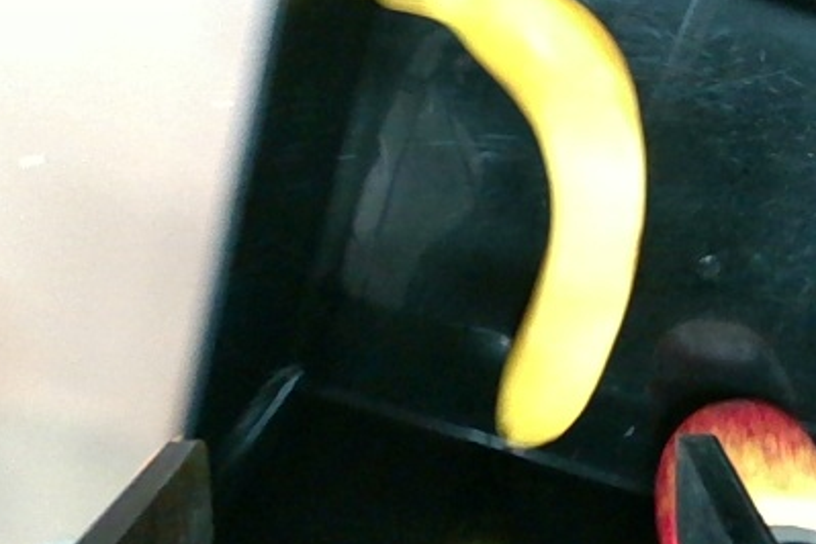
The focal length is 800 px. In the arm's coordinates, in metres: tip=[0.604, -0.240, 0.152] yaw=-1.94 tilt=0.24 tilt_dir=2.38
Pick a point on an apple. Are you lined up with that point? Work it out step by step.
Apple: pixel (767, 465)
Going straight down, the gripper lands at: (507, 192)
Offset right in the image: about 0.097 m
Offset up in the image: about -0.084 m
Image right, in the arm's axes = (cos(yaw), sin(yaw)) = (cos(-1.94), sin(-1.94)) = (-0.361, -0.933)
Image up, in the arm's axes = (-sin(yaw), cos(yaw)) = (0.933, -0.361)
Move = offset right * image right + offset up * image up = 0.097 * (-0.361, -0.933) + (-0.084) * (0.933, -0.361) = (-0.113, -0.060) m
Goal = tip + move = (0.604, -0.240) + (-0.113, -0.060) = (0.491, -0.300) m
Distance to move = sqrt((-0.113)^2 + (-0.060)^2) = 0.128 m
Lined up (within 0.02 m)? 0.128 >= 0.02, so no
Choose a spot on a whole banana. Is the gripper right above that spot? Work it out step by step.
Whole banana: pixel (569, 219)
Going straight down, the gripper lands at: (507, 192)
Offset right in the image: about 0.025 m
Offset up in the image: about 0.004 m
Image right, in the arm's axes = (cos(yaw), sin(yaw)) = (cos(-1.94), sin(-1.94)) = (-0.361, -0.933)
Image up, in the arm's axes = (-sin(yaw), cos(yaw)) = (0.933, -0.361)
Move = offset right * image right + offset up * image up = 0.025 * (-0.361, -0.933) + 0.004 * (0.933, -0.361) = (-0.005, -0.025) m
Goal = tip + move = (0.604, -0.240) + (-0.005, -0.025) = (0.599, -0.265) m
Distance to move = sqrt((-0.005)^2 + (-0.025)^2) = 0.025 m
Lined up (within 0.02 m)? 0.025 >= 0.02, so no
